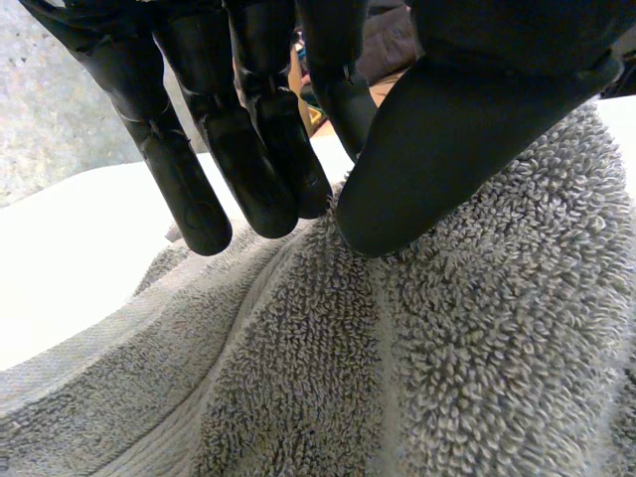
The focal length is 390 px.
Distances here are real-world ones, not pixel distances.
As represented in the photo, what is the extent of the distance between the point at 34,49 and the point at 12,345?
23.71 inches

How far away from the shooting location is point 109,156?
84.5cm

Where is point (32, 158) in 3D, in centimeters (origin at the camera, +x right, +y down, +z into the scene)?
(-50.9, -14.8, 68.7)

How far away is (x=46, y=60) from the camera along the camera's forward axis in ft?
2.359

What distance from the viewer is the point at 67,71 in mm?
757

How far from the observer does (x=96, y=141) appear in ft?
2.678

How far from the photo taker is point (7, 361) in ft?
1.123

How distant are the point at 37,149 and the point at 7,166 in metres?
0.064

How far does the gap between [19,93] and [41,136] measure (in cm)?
7.4

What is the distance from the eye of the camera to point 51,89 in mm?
725

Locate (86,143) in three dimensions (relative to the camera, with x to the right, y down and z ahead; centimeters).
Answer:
(-47.6, -20.2, 79.3)

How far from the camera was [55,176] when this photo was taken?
727 mm

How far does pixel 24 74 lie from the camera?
2.236 feet

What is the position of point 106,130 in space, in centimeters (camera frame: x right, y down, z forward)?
(-46.0, -24.1, 83.9)

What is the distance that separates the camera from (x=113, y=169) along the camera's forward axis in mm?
725
